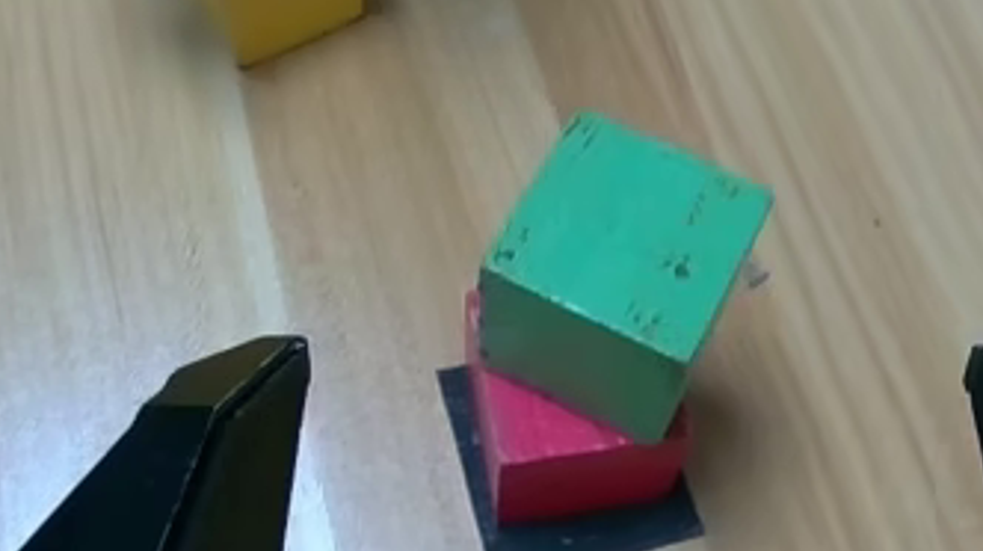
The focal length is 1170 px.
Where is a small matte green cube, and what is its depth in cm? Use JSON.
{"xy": [605, 279], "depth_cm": 20.7}
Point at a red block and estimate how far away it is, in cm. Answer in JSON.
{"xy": [552, 460], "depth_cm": 23.4}
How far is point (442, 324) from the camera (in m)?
0.29
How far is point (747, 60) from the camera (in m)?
0.33
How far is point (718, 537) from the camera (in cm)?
26.7
